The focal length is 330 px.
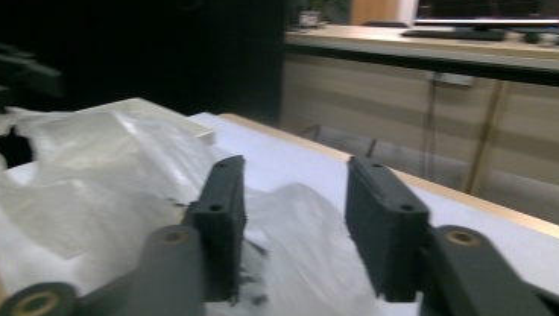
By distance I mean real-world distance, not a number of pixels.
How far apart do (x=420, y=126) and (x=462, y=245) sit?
1.641m

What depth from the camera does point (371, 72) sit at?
63.88 inches

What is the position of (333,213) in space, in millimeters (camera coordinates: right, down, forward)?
(72, 74, 444)

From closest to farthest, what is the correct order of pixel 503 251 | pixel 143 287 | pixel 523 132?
pixel 143 287, pixel 503 251, pixel 523 132

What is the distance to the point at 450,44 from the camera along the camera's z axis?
1.327 meters

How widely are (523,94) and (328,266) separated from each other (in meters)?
1.326

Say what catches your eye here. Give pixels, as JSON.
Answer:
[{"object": "bag", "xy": [97, 169]}]

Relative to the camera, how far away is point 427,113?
1523 mm

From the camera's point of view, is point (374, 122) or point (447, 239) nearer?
point (447, 239)

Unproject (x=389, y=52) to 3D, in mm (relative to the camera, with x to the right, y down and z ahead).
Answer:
(403, -387, 1229)

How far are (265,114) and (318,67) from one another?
43.5 centimetres

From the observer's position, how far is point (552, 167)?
1.296 metres

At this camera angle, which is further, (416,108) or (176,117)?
(416,108)

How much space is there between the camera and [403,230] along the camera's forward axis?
0.071m

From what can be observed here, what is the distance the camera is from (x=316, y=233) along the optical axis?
40.5 cm

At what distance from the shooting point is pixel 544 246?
15.75 inches

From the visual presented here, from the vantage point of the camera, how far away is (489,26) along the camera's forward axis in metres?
1.537

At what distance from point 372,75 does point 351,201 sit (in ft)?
5.390
